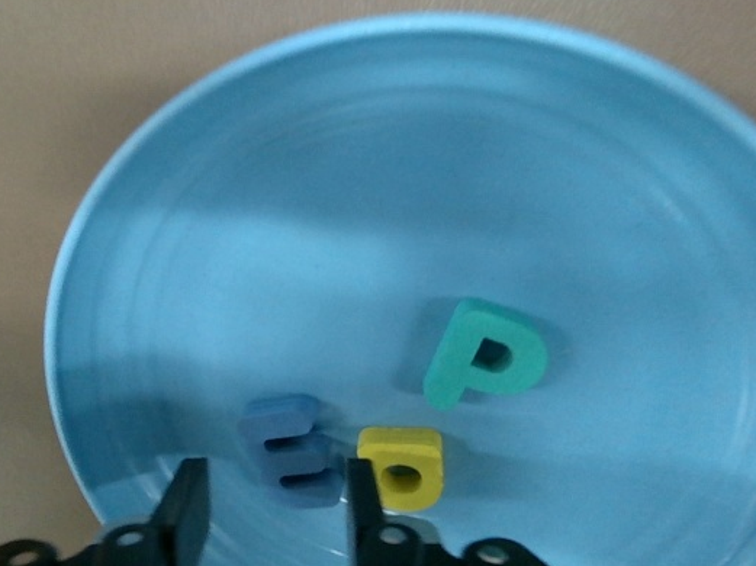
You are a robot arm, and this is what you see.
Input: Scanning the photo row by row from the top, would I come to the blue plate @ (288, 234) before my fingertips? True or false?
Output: true
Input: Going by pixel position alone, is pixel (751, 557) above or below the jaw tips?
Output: below
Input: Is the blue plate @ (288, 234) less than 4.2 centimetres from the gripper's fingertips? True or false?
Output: false
